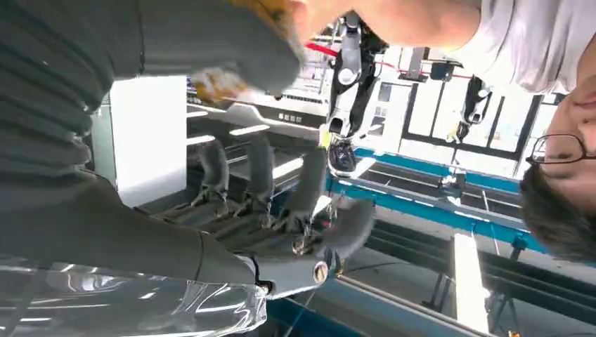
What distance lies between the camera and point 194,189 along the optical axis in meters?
4.23

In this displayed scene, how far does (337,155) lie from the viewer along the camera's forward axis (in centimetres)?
202.6

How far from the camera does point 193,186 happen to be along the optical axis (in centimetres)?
429.5

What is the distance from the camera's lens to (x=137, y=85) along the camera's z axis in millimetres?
3096
